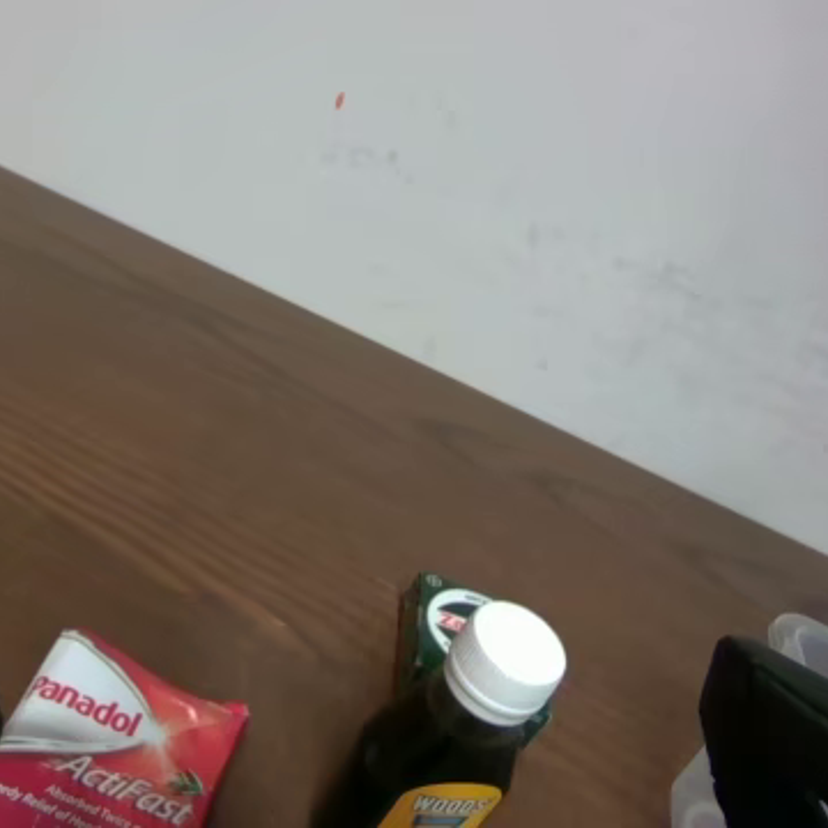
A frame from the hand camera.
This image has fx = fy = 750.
Q1. The gripper should point straight at the small dark bottle. How far must it move in each in-plane direction?
A: 28 millimetres to the right, then 117 millimetres up B: 28 millimetres to the left, then 117 millimetres down C: 28 millimetres to the left, then 117 millimetres up D: 28 millimetres to the right, then 117 millimetres down
A1. D: 28 millimetres to the right, then 117 millimetres down

Q2. how far forward must the claw go to be level with the white cap
A: 83 millimetres B: 42 millimetres
A2. A: 83 millimetres

Q3. Would a 40 millimetres advance of the TCP along its approach vector fall short of the small dark bottle?
A: No B: Yes
A3. B: Yes

Q4. Left or right of the claw is the white cap?
A: left B: right
A4. B: right

